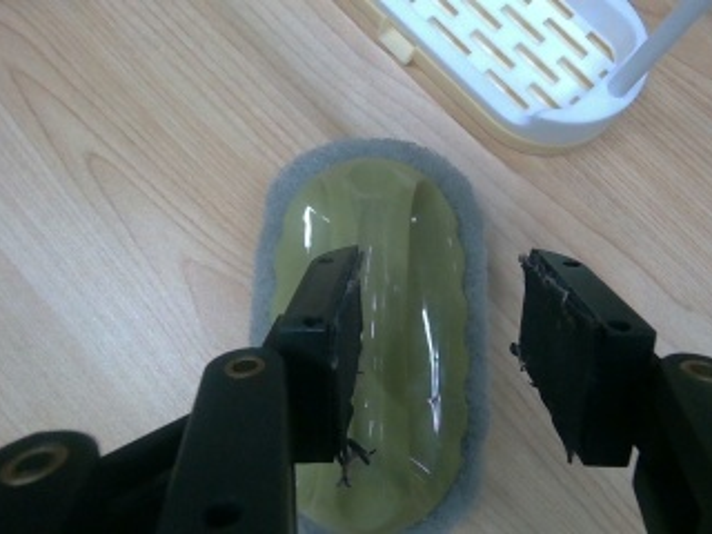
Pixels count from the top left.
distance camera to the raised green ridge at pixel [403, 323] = 0.139 meters
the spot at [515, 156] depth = 0.191 meters
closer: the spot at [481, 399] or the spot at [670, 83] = The spot at [481, 399]
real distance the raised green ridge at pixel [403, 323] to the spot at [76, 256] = 0.130 meters
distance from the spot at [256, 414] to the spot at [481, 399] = 0.109 meters
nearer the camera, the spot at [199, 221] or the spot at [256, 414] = The spot at [256, 414]
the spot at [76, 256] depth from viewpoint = 0.190 meters
